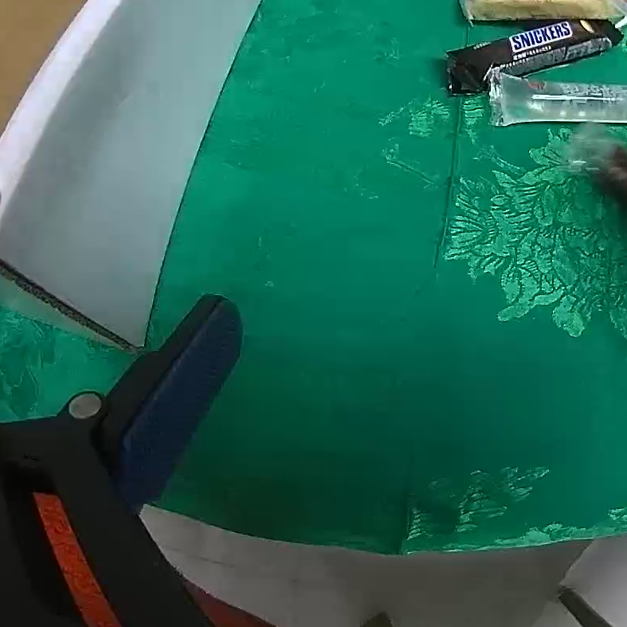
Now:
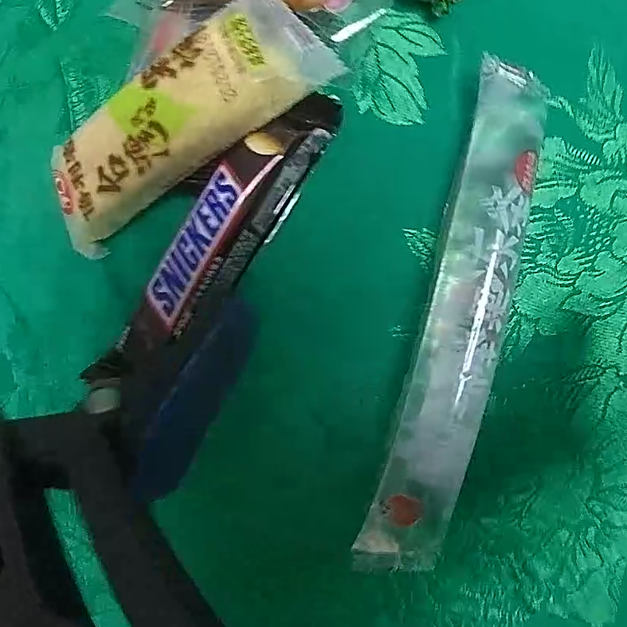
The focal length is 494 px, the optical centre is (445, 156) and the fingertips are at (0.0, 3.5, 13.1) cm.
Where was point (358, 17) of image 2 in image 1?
out of view
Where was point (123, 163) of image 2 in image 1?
out of view
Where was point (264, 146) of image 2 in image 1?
[587, 27]
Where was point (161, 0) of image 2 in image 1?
out of view
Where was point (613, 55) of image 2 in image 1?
out of view
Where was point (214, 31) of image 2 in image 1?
out of view
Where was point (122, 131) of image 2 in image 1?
out of view
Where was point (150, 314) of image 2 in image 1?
[507, 44]
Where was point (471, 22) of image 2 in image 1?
out of view
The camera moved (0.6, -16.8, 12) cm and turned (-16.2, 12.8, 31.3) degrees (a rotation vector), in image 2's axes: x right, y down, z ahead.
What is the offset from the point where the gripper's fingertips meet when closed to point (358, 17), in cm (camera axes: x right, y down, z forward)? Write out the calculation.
In image 1: out of view, so can't triangulate
Estimated depth ≈ 15.9 cm
Right of the camera ≈ -2.9 cm
Down from the camera ≈ -4.7 cm
Offset = (right, down, depth) − fingertips = (-2.9, -4.7, 15.9) − (0.0, 3.5, 13.1) = (-2.9, -8.2, 2.8) cm
Is that point where the fingertips would close? no
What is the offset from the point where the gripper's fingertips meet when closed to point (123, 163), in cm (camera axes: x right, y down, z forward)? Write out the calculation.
In image 1: out of view, so can't triangulate
Estimated depth ≈ 12.3 cm
Right of the camera ≈ -9.5 cm
Down from the camera ≈ 0.2 cm
Offset = (right, down, depth) − fingertips = (-9.5, 0.2, 12.3) − (0.0, 3.5, 13.1) = (-9.5, -3.3, -0.8) cm
Is that point where the fingertips would close? no
